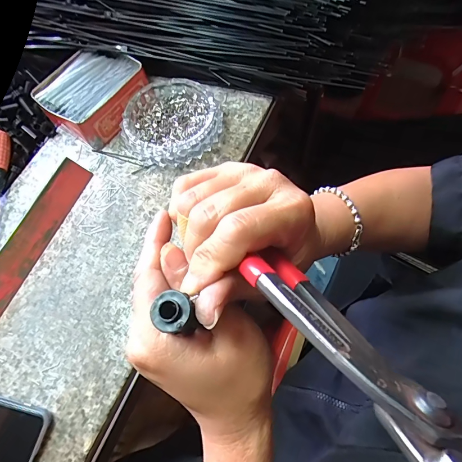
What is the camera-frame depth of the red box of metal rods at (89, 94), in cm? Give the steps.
Edges: (128, 55), (77, 137)
Real size parallel to the image plane ~ 12.7 cm
Size in the image = sqrt((128 - 77)**2 + (137 - 55)**2) = 97 px
Focal length ~ 320 px
Depth = focal length * real size / size in the image = 320 * 12.7 / 97 = 41.9 cm
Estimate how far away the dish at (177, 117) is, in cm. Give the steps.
Edges: (121, 122), (222, 122)
Real size parallel to the image plane ~ 12.8 cm
Size in the image = 222 - 121 = 101 px
Depth = focal length * real size / size in the image = 320 * 12.8 / 101 = 40.6 cm
